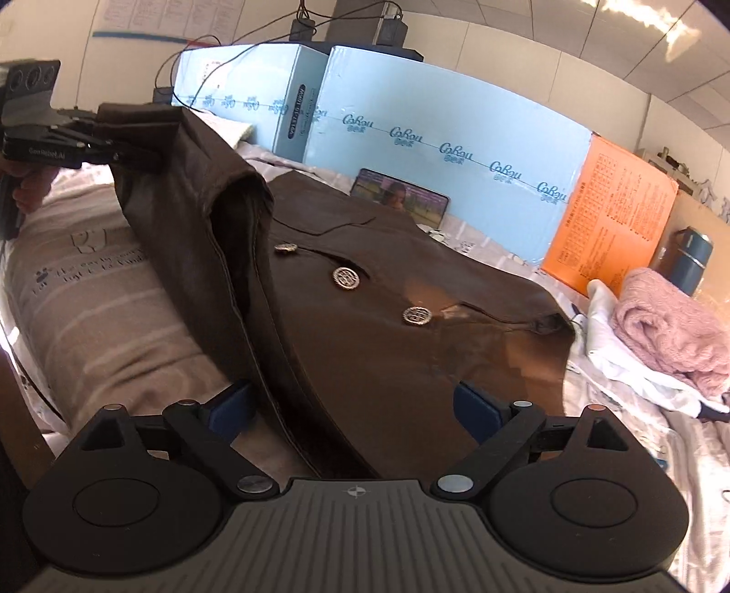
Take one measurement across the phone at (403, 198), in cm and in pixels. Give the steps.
True size: about 15.5 cm
Opposite edges: (355, 179), (443, 214)
Apparent size = sqrt((443 - 355)^2 + (214 - 179)^2) = 95 px
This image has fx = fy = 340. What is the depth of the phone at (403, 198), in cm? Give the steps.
Depth = focal length * true size / apparent size = 340 * 15.5 / 95 = 55.5 cm
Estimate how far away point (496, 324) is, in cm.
28.5
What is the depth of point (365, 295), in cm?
25.9
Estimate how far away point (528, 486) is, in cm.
5.1
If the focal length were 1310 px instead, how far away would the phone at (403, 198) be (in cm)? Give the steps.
Depth = focal length * true size / apparent size = 1310 * 15.5 / 95 = 213.7 cm
